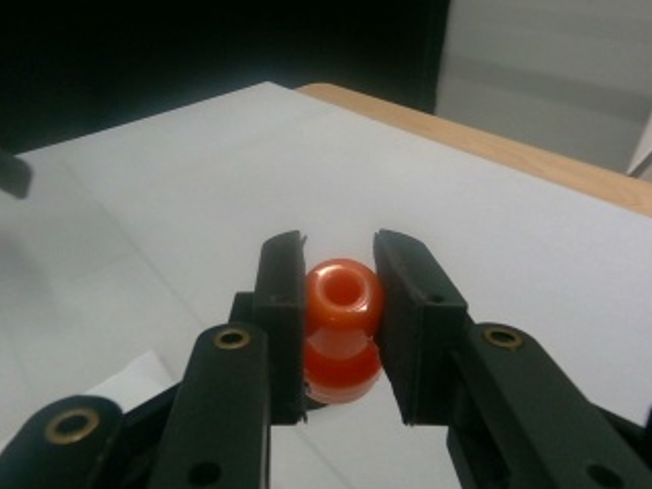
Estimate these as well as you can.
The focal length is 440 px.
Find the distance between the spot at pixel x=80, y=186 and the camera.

Depth: 15.3 in.

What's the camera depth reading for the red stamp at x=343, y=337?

I'd say 3.6 in.

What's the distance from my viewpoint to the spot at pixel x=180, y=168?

Approximately 16.2 in.

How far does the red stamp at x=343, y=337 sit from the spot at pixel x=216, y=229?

It comes to 10.1 in.

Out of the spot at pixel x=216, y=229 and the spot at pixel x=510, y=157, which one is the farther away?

My answer is the spot at pixel x=510, y=157.

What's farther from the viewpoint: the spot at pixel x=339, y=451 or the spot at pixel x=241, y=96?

The spot at pixel x=241, y=96 is the more distant one.

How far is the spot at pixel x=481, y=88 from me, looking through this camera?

I'd say 63.4 in.

